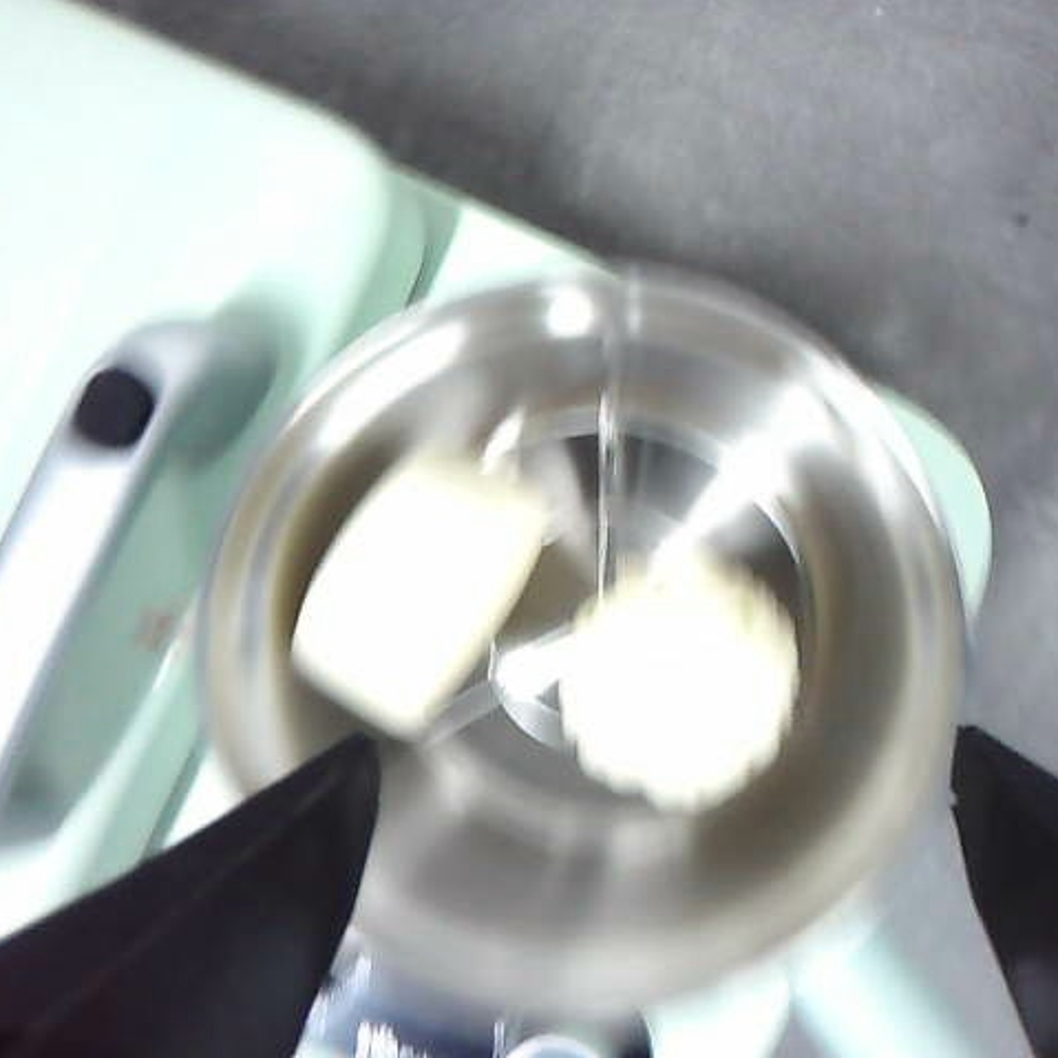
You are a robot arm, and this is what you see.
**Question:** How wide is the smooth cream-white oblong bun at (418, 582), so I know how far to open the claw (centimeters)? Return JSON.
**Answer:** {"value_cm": 4.1}

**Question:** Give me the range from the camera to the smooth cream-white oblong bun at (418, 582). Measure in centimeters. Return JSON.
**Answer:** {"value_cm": 21.8}

